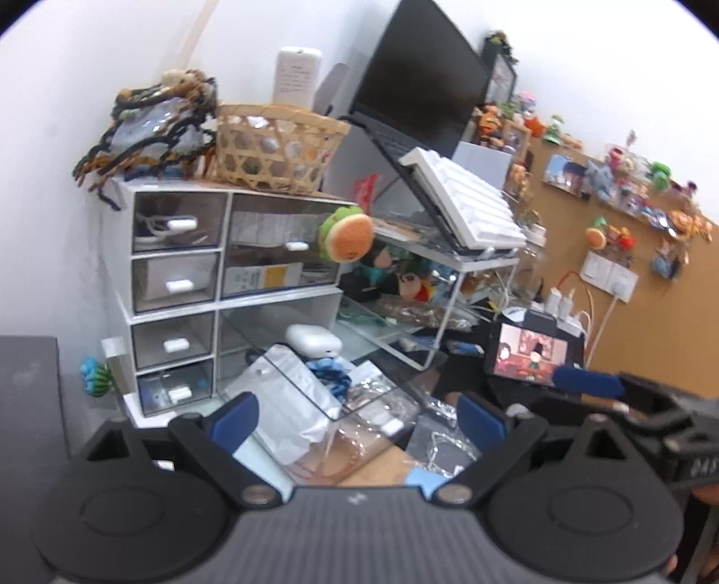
1. How far is the spot at <544, 134> from where the picture was taken, in inches?
The spot at <544, 134> sits about 29.9 in away.
2. How far is the spot at <187, 57> from where the picture was taken, in inches?
The spot at <187, 57> sits about 8.2 in away.
3. How far is the spot at <142, 469> from where the picture was taken, in inches?
The spot at <142, 469> sits about 2.3 in away.
4. How far is the spot at <218, 74> from where the picture was taken, in inches?
The spot at <218, 74> sits about 11.1 in away.
5. How far is the spot at <547, 203> from where the picture was taken, in inches?
The spot at <547, 203> sits about 32.0 in away.
